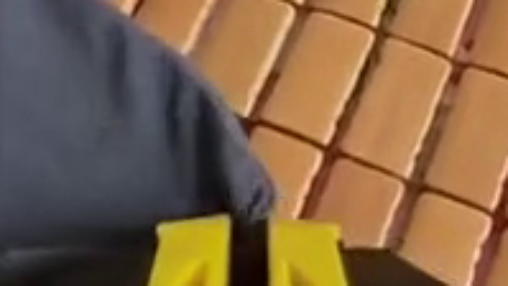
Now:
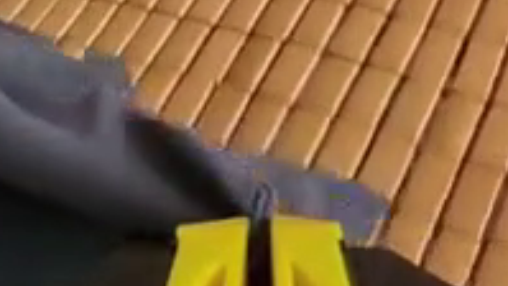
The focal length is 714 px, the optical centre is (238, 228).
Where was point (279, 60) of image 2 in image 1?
out of view
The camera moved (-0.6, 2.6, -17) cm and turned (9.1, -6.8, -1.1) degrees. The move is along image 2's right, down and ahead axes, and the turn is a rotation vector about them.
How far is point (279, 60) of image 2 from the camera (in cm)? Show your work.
In image 1: out of view, so can't triangulate
Estimated depth ~ 41.4 cm
